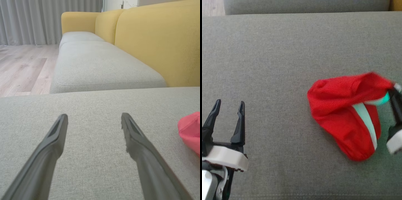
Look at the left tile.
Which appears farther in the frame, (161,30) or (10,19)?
(10,19)

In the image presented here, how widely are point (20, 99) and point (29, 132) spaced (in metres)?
0.172

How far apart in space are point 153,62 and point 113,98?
58.0 centimetres

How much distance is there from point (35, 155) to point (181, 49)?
745 mm

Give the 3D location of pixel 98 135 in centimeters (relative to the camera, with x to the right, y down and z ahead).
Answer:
(-0.3, 6.8, 25.8)

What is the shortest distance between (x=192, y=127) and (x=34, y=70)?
181.8 cm

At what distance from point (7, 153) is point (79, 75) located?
0.449 metres

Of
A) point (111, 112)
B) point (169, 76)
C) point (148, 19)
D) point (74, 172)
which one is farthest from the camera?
point (148, 19)

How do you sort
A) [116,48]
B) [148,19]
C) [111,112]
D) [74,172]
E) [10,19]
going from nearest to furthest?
1. [74,172]
2. [111,112]
3. [148,19]
4. [116,48]
5. [10,19]

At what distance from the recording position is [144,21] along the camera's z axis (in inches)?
36.85

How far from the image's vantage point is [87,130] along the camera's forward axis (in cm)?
26.8

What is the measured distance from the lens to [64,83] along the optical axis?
1.909 feet

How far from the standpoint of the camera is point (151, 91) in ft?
1.480

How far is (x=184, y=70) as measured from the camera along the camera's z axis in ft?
2.090

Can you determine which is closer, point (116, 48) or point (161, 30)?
point (161, 30)

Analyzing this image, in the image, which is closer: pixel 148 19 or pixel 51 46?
pixel 148 19

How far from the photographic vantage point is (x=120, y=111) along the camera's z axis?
0.327 metres

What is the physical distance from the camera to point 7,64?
6.105 ft

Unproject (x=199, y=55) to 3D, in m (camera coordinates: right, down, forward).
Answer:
(0.415, -0.187, 0.579)

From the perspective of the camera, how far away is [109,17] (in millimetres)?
1683

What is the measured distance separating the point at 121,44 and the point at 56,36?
2621mm

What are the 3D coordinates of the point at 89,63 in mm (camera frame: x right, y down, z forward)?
(-57, -194, 727)

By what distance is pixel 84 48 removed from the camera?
106.7 centimetres
